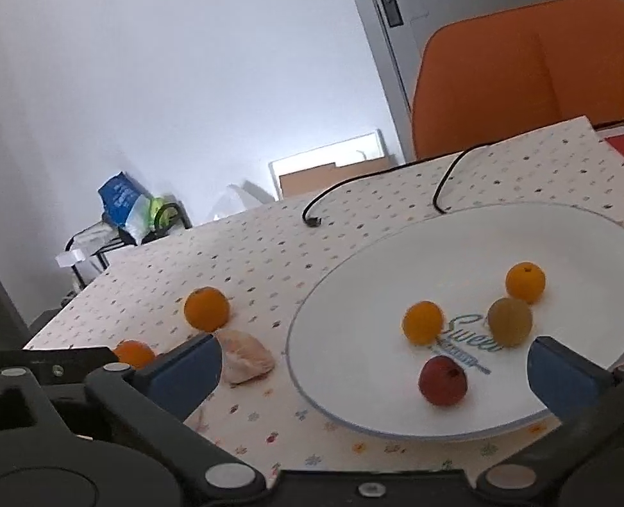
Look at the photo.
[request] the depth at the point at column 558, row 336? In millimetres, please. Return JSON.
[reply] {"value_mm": 230}
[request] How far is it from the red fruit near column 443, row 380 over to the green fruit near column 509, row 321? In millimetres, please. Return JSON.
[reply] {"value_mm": 54}
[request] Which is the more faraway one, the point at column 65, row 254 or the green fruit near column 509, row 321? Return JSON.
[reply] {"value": "point at column 65, row 254"}
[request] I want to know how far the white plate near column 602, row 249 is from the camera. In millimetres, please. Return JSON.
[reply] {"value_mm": 244}
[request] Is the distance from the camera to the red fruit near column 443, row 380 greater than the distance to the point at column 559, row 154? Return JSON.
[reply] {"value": false}
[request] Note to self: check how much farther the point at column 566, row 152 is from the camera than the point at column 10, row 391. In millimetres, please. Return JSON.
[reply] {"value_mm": 379}
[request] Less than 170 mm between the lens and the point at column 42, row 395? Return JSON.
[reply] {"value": true}
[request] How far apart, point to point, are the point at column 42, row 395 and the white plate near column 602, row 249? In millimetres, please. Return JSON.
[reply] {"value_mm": 278}
